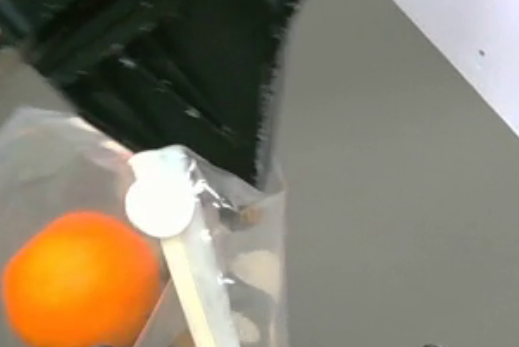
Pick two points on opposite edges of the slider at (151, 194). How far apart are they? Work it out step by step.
Actual size ~ 1.8 cm
Opposite edges: (126, 194), (197, 194)
Size in pixels = 197 - 126 = 71 px
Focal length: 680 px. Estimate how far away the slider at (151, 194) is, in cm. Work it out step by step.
Distance from the camera = focal length * actual size / size in pixels = 680 * 1.8 / 71 = 17.2 cm
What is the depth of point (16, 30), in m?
0.154
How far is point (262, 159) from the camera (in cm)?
20.7
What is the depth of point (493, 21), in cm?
75.9
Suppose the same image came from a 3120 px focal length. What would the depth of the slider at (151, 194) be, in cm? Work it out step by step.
Distance from the camera = focal length * actual size / size in pixels = 3120 * 1.8 / 71 = 79.1 cm
